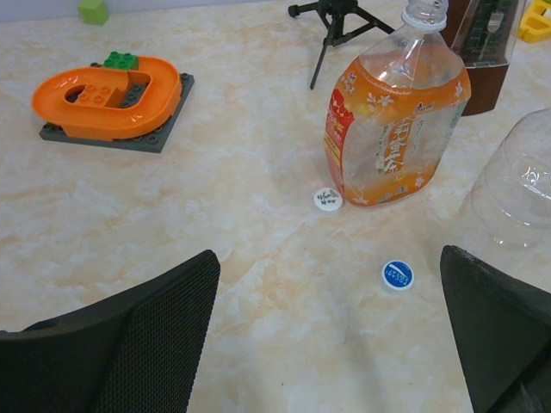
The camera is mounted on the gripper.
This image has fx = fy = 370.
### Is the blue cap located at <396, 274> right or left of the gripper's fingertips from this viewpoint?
right

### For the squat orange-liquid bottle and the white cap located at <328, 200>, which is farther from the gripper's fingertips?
white cap

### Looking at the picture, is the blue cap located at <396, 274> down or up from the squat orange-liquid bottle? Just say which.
down

